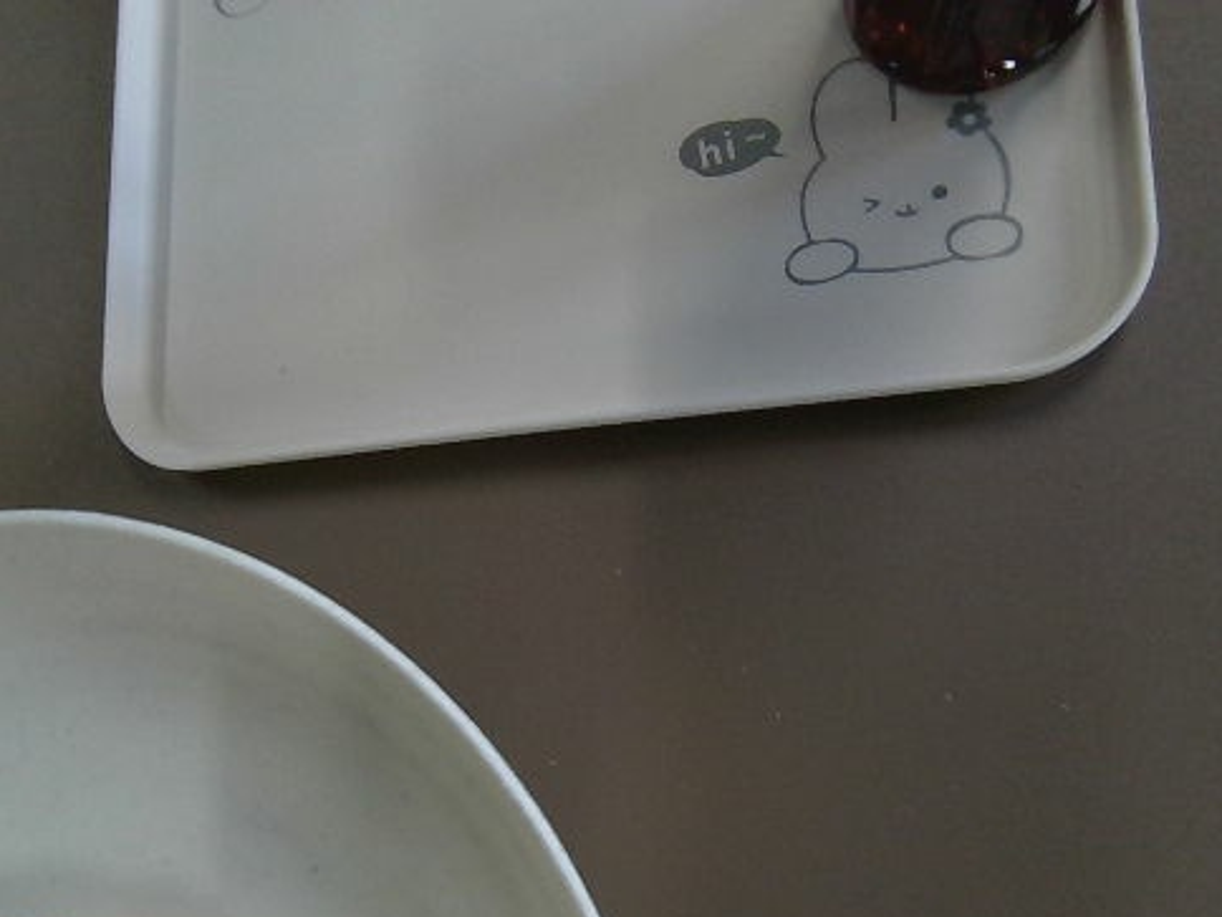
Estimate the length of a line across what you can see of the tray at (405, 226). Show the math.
Physical size ≈ 30.7 cm
Opposite edges: (109, 234), (1155, 234)
Apparent size = 1155 − 109 = 1046 px
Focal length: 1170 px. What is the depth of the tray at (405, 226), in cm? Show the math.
Depth = focal length × physical size / apparent size = 1170 × 30.7 / 1046 = 34.3 cm
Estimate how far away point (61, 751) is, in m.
0.193
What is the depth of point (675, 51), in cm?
33.3
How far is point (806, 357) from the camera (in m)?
0.309
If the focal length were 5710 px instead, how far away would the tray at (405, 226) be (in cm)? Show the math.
Depth = focal length × physical size / apparent size = 5710 × 30.7 / 1046 = 167.6 cm
